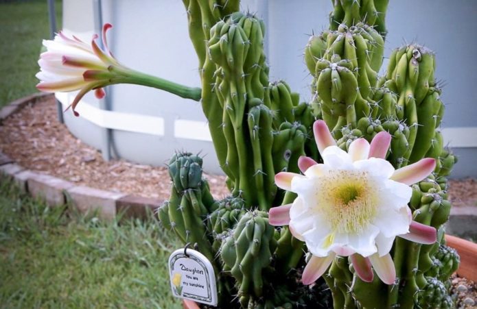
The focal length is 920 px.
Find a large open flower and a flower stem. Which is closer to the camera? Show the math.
Large open flower: at (351, 205), depth ≈ 69.1 cm
Flower stem: at (154, 83), depth ≈ 90.4 cm
Comparison: 69.1 < 90.4
Answer: large open flower
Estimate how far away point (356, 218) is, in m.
0.688
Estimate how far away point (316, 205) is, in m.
0.692
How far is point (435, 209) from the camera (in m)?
0.754
